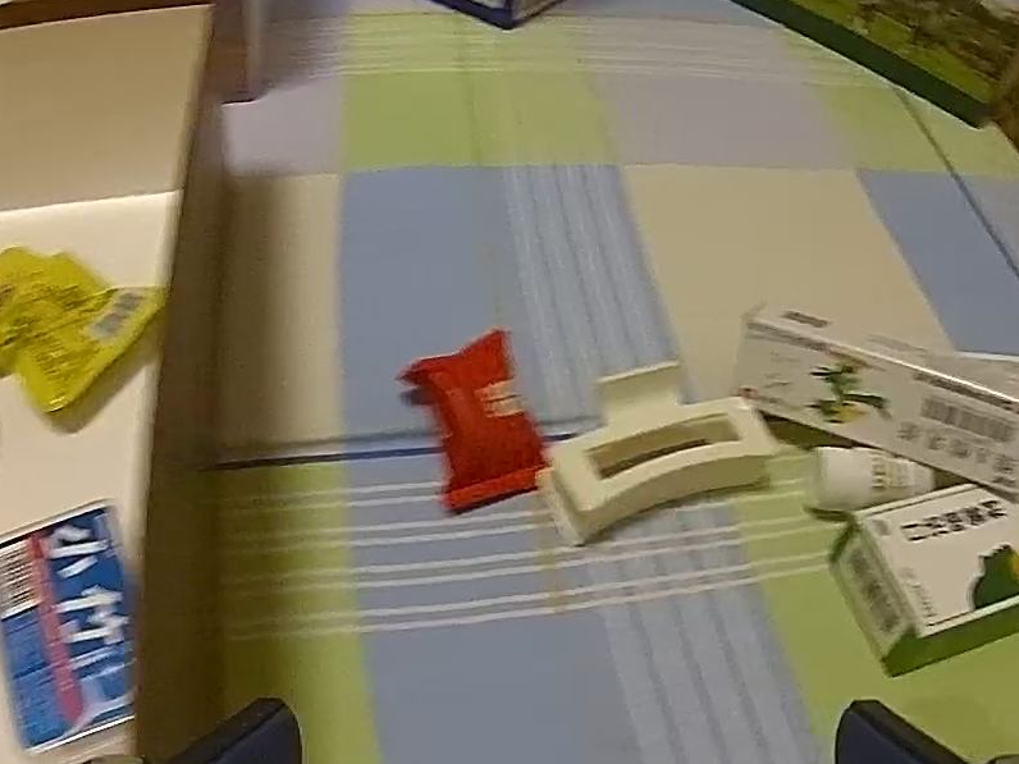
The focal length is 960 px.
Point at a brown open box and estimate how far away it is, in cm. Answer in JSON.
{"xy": [186, 207], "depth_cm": 26.8}
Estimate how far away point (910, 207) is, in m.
0.505
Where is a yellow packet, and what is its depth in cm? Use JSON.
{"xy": [39, 323], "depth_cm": 34.3}
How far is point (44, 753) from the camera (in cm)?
23.9
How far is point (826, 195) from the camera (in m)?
0.497
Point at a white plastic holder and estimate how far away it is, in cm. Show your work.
Pixel: (659, 470)
Endpoints: (540, 479), (749, 408)
Span in pixels = √((749 - 540)² + (479 - 408)²) = 221 px
Real span ≈ 8.6 cm
Distance from the camera = focal length · real span / span in pixels = 960 · 8.6 / 221 = 37.4 cm
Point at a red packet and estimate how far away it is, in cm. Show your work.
Pixel: (480, 419)
Endpoints: (453, 355), (503, 499)
Span in pixels = √((503 - 453)² + (499 - 355)²) = 152 px
Real span ≈ 5.8 cm
Distance from the camera = focal length · real span / span in pixels = 960 · 5.8 / 152 = 36.6 cm
